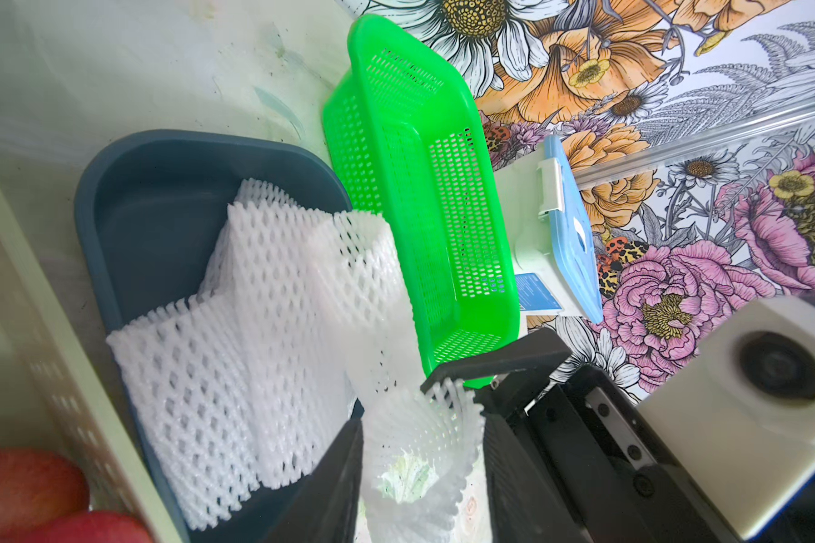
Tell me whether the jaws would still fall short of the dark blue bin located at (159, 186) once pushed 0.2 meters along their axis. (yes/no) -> No.
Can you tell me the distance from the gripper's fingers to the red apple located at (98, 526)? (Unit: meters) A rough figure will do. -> 0.13 meters.
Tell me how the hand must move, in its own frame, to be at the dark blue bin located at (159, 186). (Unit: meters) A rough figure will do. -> Left 0.18 meters, up 0.04 meters, forward 0.14 meters.
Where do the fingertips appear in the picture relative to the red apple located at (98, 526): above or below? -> Above.
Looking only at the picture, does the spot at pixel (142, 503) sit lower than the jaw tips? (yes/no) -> Yes.
